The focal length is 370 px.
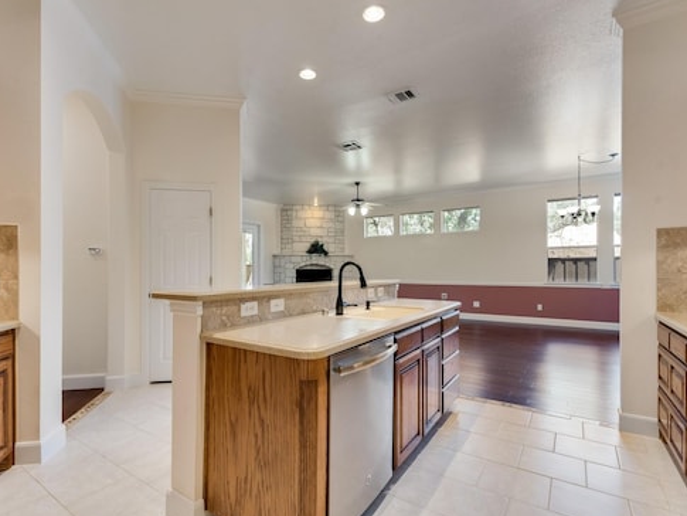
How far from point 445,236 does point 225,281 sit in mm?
5999

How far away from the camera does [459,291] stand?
8.24m

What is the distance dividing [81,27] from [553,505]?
4.06m

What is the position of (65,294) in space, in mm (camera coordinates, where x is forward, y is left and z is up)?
(3338, 2620, -343)

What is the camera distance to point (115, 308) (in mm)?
3303

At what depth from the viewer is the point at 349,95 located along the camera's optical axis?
356 cm

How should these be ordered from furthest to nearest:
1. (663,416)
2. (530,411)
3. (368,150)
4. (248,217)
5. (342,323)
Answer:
(248,217), (368,150), (530,411), (663,416), (342,323)

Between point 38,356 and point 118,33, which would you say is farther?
point 118,33

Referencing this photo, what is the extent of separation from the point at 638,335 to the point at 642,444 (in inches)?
27.6

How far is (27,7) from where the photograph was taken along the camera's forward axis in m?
2.10

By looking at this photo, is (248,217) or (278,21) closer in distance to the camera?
(278,21)

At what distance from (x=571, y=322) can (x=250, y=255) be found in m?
6.93

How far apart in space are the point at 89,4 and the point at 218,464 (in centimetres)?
284

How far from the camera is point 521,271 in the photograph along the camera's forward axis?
7522 millimetres

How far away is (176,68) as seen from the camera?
3.06 m

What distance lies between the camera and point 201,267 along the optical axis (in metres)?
3.56

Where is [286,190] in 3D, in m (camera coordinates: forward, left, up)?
(7.75, 1.22, 1.41)

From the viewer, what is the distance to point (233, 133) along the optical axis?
143 inches

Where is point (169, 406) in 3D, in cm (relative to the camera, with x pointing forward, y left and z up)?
(296, 146, -123)

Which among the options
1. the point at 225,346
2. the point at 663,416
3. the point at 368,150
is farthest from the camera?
the point at 368,150

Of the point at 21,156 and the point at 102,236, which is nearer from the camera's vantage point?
the point at 21,156

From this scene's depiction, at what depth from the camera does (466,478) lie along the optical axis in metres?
2.05

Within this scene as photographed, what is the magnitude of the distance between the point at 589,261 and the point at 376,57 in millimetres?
6122
